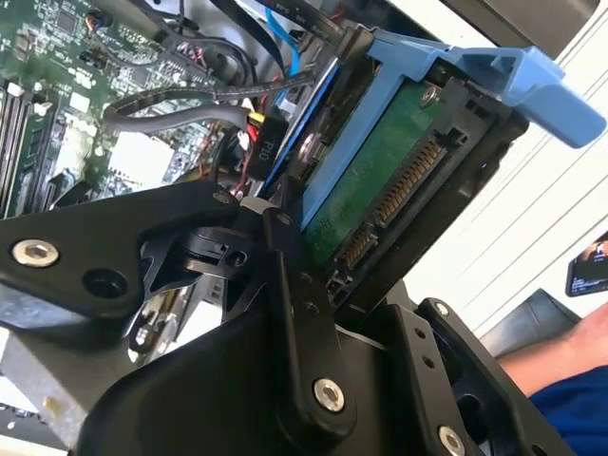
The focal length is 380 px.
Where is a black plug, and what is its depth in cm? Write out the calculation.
Position in the image: (264, 148)
Opposite edges: (254, 178), (278, 114)
Size in the image = sqrt((278 - 254)^2 + (178 - 114)^2) = 68 px
Real size: about 2.3 cm
Depth = focal length * real size / size in the image = 380 * 2.3 / 68 = 12.9 cm
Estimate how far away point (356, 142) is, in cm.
11.7
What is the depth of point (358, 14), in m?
0.169
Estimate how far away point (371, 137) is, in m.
0.115
